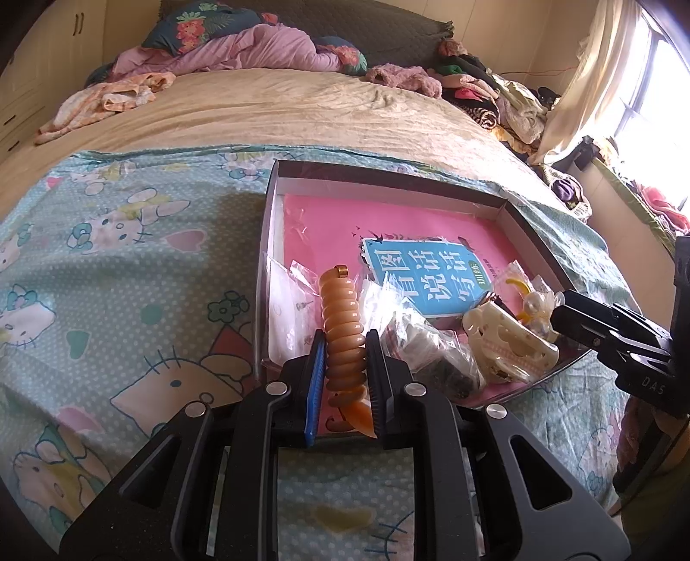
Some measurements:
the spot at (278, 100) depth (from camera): 517 millimetres
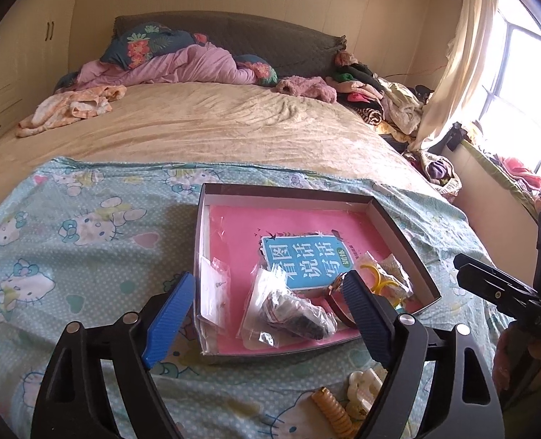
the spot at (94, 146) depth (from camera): 378 millimetres
